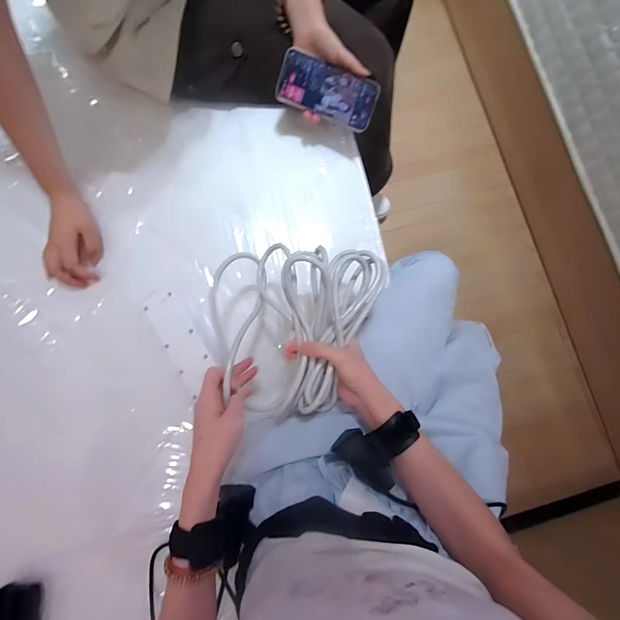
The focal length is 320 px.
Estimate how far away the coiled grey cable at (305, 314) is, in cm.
39.8
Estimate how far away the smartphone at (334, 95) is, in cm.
49.9
